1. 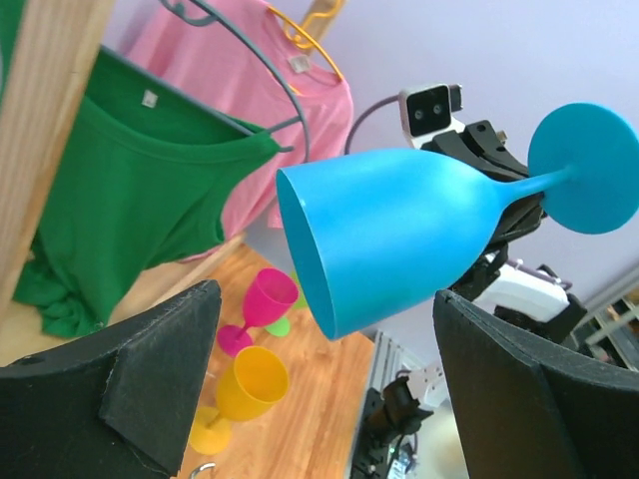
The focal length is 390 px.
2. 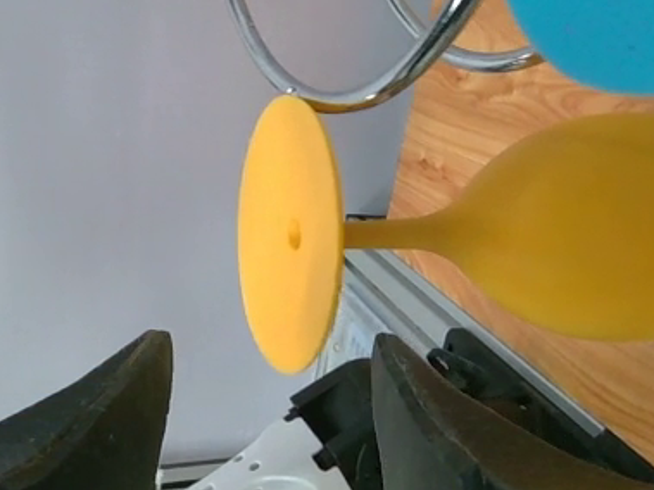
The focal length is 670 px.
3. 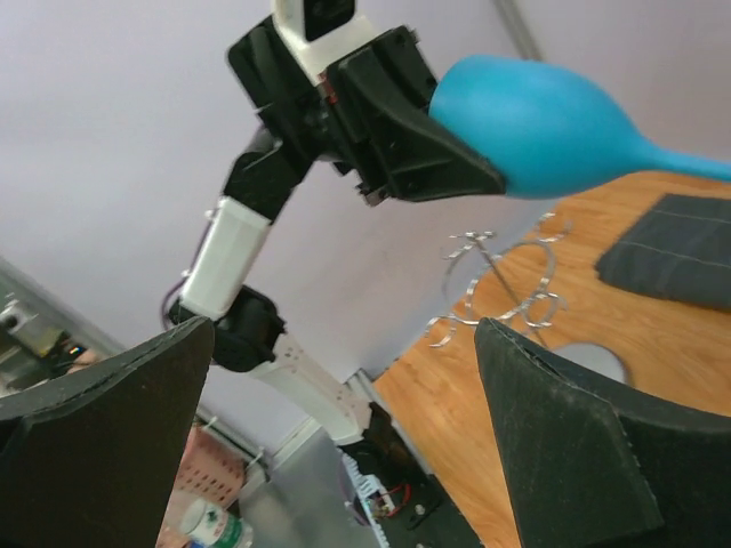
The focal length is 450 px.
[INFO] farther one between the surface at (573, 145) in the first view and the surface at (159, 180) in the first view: The surface at (159, 180) in the first view.
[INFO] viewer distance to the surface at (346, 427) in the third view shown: 25.1 inches.
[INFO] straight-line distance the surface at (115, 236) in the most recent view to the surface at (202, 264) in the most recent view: 16.0 inches.
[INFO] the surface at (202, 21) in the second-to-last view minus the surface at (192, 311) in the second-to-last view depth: -4.0 inches.
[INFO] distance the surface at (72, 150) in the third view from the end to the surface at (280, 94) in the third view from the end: 15.5 inches.
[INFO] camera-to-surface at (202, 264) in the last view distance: 18.8 inches.
